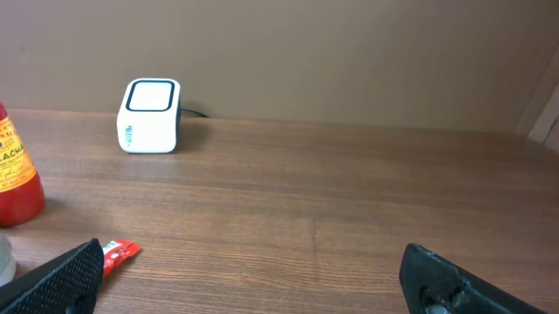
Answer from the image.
### If the red sauce bottle is the reference, is the white scanner closer to the camera or farther away?
farther

### Going by the image alone, is the red sauce bottle on the right or the left of the white scanner?
left

### Hey, is the thin red packet at most 0.1m away from the gripper's fingertips if you measure in a straight line? (Y/N)
N

### If someone slid the white scanner over to the thin red packet, would it travel up or down in the frame?
down

### Take the red sauce bottle as the reference point: in the frame, is the thin red packet up or down from it?
down

